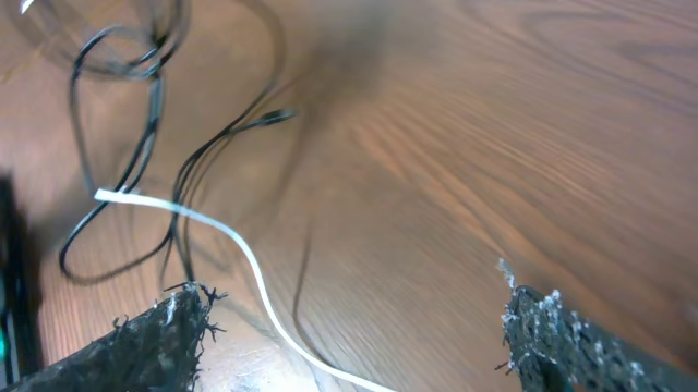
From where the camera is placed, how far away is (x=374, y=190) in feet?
1.125

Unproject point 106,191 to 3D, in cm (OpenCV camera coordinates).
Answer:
(-31.5, -0.4, 46.1)

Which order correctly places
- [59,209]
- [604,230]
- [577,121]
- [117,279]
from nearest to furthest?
[604,230]
[577,121]
[117,279]
[59,209]

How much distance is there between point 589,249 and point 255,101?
0.397 meters

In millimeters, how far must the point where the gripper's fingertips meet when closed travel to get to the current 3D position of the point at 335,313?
208

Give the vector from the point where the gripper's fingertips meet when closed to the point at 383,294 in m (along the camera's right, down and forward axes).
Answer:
(0.031, 0.047, 0.194)

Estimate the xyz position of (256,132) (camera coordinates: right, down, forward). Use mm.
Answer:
(-109, -76, 434)

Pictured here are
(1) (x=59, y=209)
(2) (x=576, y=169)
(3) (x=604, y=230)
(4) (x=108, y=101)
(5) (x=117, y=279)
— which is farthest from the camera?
(4) (x=108, y=101)

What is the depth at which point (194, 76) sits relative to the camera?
0.540 meters

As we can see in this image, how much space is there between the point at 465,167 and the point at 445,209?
0.156 ft

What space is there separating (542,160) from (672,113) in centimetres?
11.1

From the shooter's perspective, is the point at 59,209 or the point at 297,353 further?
the point at 59,209

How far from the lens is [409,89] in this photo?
0.397m

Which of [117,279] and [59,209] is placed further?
[59,209]

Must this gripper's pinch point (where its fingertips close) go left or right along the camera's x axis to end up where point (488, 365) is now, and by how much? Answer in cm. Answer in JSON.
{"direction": "right", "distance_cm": 9.9}

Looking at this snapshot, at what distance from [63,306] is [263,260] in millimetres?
240

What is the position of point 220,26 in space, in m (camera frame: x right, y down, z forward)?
(-0.212, -0.285, 0.597)

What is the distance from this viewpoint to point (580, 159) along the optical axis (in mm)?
298

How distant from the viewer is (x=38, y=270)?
0.422 metres

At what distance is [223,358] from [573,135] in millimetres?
362

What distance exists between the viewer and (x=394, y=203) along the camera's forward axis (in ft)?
1.078

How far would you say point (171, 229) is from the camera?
392 mm

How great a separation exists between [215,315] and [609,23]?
49.0 cm

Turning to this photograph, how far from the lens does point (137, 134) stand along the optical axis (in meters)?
0.506

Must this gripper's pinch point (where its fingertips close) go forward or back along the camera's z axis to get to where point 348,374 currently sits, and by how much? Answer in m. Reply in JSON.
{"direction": "forward", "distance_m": 0.171}

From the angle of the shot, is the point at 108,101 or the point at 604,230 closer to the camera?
the point at 604,230

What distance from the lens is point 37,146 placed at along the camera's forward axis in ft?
1.870
